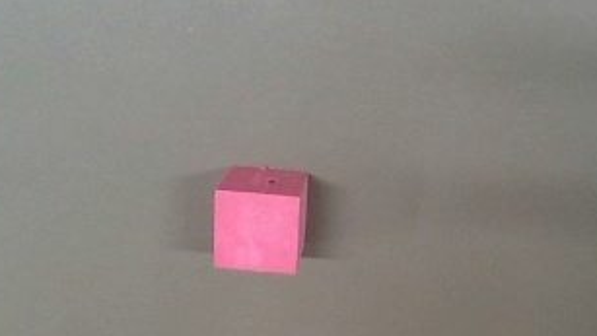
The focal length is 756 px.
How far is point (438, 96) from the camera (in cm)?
55.7
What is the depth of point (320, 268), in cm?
60.0
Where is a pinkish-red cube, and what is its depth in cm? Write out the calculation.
Position in the image: (261, 224)
Edges: (255, 271), (263, 168)
Size in the image = √((263 − 255)² + (271 − 168)²) = 103 px
True size ≈ 7.7 cm
Depth = focal length × true size ÷ size in the image = 756 × 7.7 ÷ 103 = 56.5 cm
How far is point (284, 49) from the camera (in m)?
0.551
